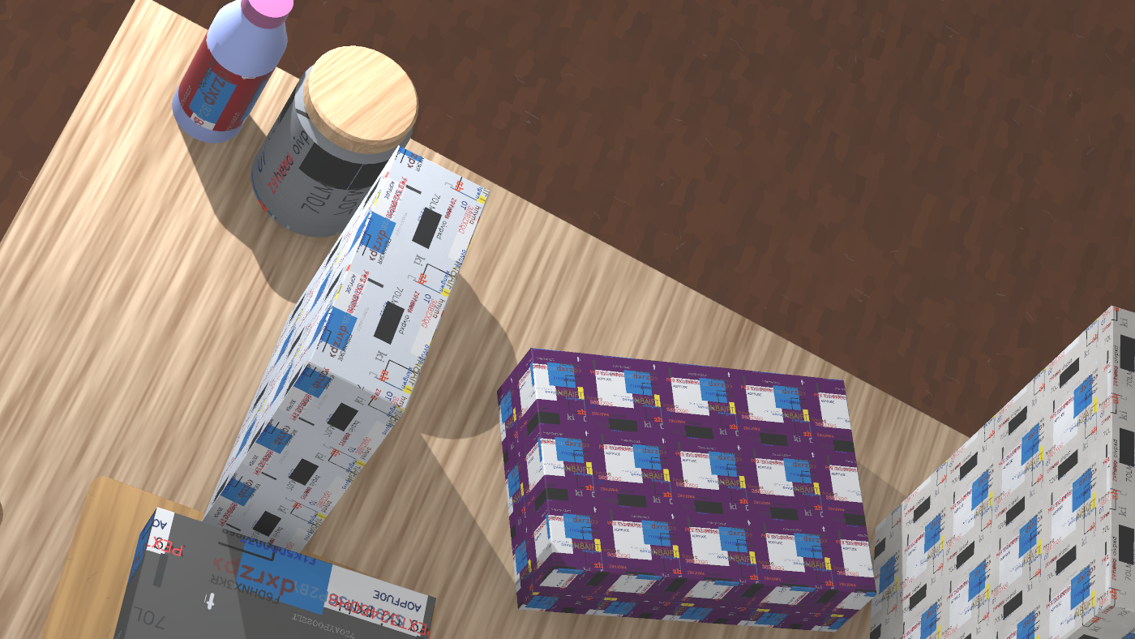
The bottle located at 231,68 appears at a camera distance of 2.04 m.
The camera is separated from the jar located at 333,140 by 2.01 m.
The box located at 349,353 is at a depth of 1.81 m.
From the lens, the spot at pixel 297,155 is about 2.03 m away.
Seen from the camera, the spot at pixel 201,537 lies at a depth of 1.92 m.
